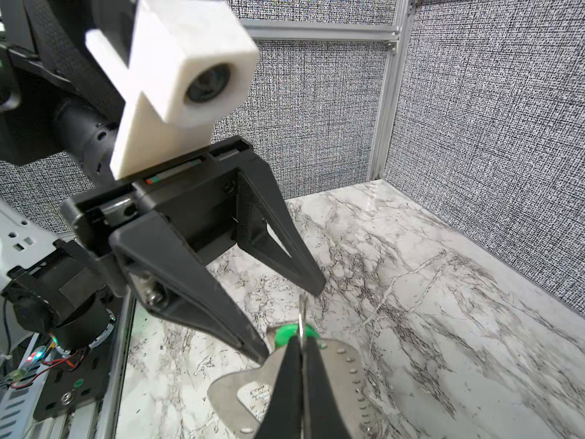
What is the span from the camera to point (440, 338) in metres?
0.383

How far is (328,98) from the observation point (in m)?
0.687

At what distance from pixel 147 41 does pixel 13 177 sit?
0.720 m

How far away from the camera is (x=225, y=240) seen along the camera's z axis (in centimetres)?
17.4

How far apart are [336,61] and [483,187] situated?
47.4cm

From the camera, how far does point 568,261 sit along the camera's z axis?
0.436m

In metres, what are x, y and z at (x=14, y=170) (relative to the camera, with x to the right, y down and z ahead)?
(-0.577, -0.097, 0.538)

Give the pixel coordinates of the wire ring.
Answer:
(302, 307)

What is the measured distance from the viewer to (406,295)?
1.470 feet

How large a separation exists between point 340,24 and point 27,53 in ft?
2.102

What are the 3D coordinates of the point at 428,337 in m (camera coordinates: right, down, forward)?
(0.216, 0.174, 0.385)

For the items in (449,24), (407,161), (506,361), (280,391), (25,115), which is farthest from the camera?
(407,161)

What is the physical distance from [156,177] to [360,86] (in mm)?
724

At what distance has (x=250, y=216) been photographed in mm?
162

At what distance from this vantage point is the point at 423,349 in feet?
1.215

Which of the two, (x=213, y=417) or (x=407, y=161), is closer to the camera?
(x=213, y=417)

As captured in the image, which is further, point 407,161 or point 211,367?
point 407,161

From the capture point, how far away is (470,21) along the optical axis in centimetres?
49.3
